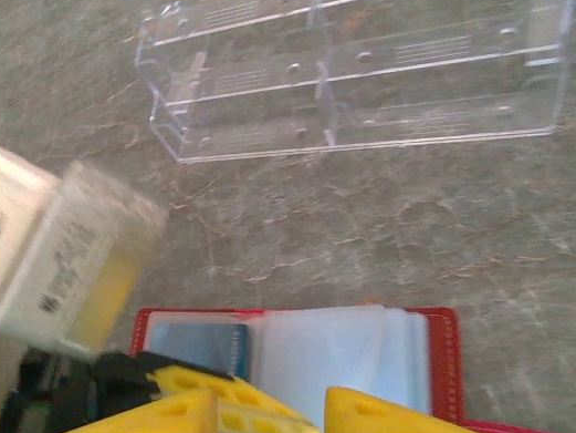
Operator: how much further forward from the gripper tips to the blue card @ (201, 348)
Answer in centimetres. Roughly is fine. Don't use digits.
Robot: Ten centimetres
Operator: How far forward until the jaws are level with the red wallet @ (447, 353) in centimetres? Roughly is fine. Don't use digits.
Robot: Six centimetres
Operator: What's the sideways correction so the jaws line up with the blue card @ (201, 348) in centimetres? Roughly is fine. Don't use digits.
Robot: Left: three centimetres
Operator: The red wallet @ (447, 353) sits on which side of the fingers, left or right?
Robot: Right
